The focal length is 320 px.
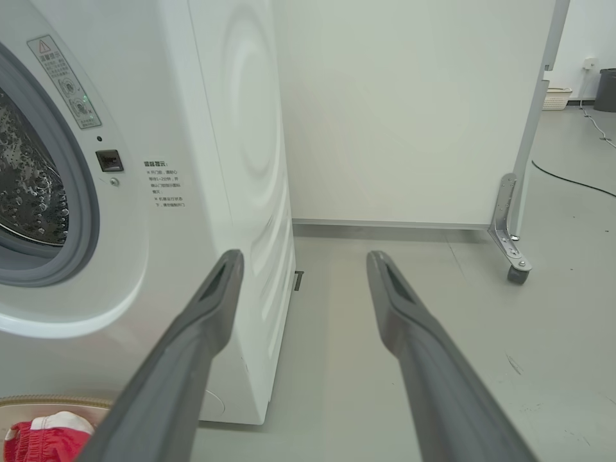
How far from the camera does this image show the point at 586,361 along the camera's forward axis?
1.944 feet

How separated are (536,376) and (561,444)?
12.1 centimetres

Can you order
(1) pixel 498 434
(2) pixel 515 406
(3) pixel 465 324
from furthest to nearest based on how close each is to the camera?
(3) pixel 465 324 → (2) pixel 515 406 → (1) pixel 498 434

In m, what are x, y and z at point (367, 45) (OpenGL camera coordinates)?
(0.127, 0.398, -0.682)

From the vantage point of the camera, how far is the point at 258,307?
0.45 m

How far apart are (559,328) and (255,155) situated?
2.307ft

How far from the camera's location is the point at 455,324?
2.242 feet

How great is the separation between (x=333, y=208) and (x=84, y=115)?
70.8 cm

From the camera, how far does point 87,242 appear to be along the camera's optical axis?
1.079 feet

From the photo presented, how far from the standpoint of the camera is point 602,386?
1.794ft

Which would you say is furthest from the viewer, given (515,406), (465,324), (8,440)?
(465,324)

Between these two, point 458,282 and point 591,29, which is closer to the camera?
point 458,282

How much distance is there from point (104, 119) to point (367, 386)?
1.824 ft

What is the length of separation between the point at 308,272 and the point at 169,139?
64.0 centimetres

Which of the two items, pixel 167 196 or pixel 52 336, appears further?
pixel 52 336

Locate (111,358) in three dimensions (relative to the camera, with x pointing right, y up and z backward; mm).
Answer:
(-264, -172, -409)

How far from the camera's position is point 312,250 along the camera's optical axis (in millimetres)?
938

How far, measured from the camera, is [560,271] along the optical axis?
82.2 centimetres

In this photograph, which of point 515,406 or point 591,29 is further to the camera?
point 591,29

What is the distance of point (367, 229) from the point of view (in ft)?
3.38

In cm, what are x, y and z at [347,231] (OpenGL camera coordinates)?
(12.4, -0.1, -102.6)

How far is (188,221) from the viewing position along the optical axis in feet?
0.95

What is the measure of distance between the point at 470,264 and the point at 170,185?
0.81 meters
